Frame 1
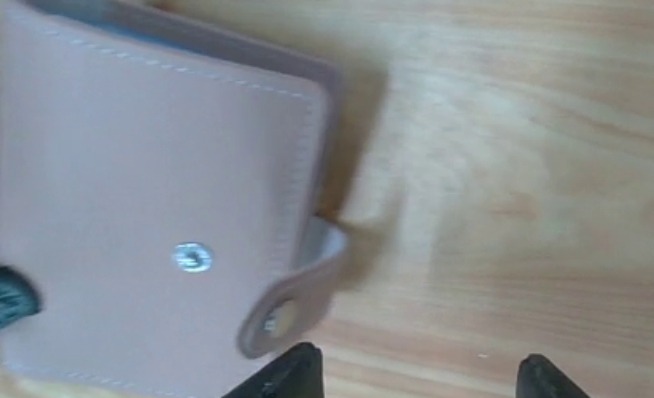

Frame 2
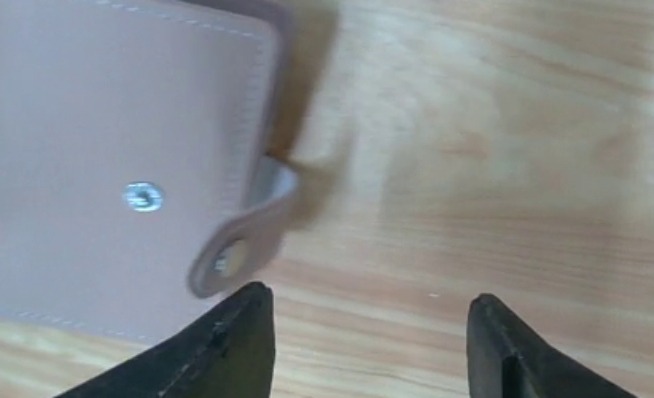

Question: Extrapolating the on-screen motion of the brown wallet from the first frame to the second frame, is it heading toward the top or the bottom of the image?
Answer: the top

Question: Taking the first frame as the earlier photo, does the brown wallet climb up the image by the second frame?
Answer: yes

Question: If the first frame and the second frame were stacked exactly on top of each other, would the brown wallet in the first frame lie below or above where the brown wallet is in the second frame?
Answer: below

